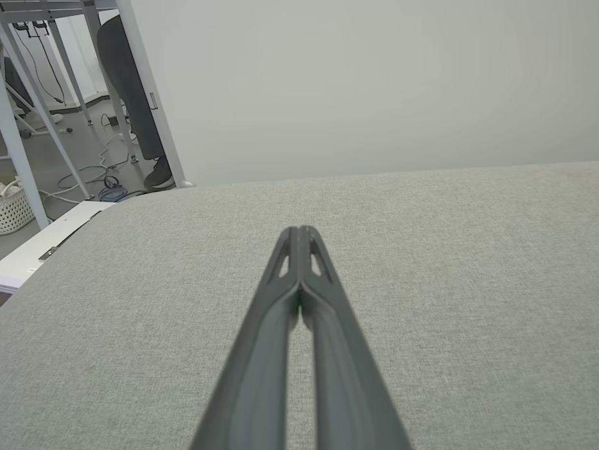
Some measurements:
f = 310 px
Which sits closer to the camera, the point at (254, 201) or the point at (51, 155), in this frame?
=> The point at (254, 201)
Can you see whether the point at (275, 65) or the point at (373, 149) is farther from the camera?
=> The point at (373, 149)
Roughly how far is the point at (51, 155) from the point at (569, 63) in the actual scene? A rough figure will do.
=> Approx. 2369 millimeters
